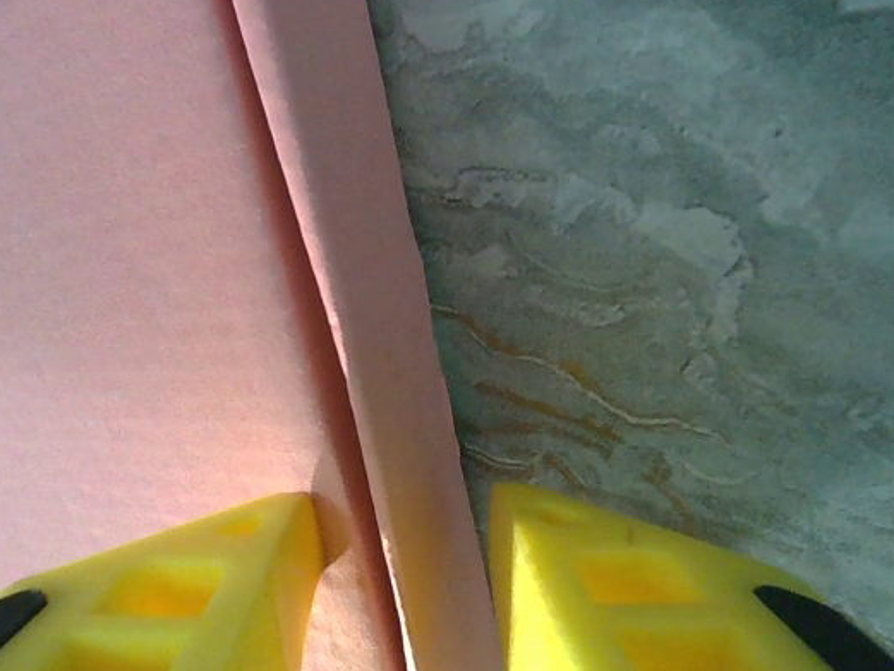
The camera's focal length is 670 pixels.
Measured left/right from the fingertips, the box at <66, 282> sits 2 inches left.
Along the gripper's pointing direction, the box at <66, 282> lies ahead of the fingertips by 1 inch.
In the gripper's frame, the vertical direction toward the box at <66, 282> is up.
